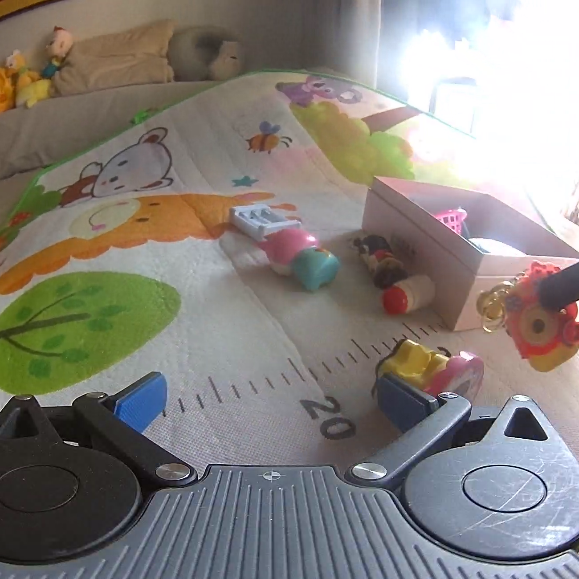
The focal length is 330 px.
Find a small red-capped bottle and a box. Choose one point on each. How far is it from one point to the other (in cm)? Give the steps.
Small red-capped bottle: pixel (408, 294), depth ≈ 23.7 cm
Box: pixel (417, 250), depth ≈ 28.0 cm
Difference in the image plane ≈ 4.9 cm
Depth difference = 28.0 - 23.7 = 4.3 cm
Distance = √(difference in the image plane² + depth difference²) = √(4.9² + 4.3²) = 6.5 cm
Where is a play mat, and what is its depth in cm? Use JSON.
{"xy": [136, 276], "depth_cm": 26.9}
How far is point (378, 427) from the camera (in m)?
0.165
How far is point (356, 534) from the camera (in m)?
0.041
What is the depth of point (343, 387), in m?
0.188
